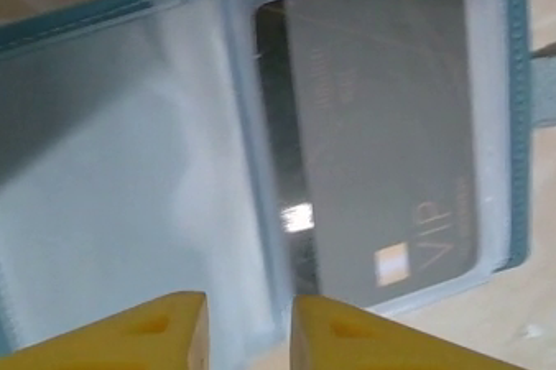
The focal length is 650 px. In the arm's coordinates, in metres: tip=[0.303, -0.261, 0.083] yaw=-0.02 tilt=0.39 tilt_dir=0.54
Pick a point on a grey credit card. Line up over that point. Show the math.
Grey credit card: pixel (380, 117)
Going straight down, the gripper lands at: (167, 184)
Gap right in the image ~ 0.053 m
Gap up in the image ~ 0.011 m
Image right, in the arm's axes = (cos(yaw), sin(yaw)) = (cos(-0.02), sin(-0.02)) = (1.000, -0.020)
Image up, in the arm's axes = (-sin(yaw), cos(yaw)) = (0.020, 1.000)
Move = gap right * image right + gap up * image up = 0.053 * (1.000, -0.020) + 0.011 * (0.020, 1.000) = (0.053, 0.010) m
Target = tip + move = (0.303, -0.261) + (0.053, 0.010) = (0.356, -0.251) m
Distance to move = sqrt(0.053**2 + 0.010**2) = 0.054 m
Lined up before the move (within 0.02 m)? 0.054 >= 0.02, so no
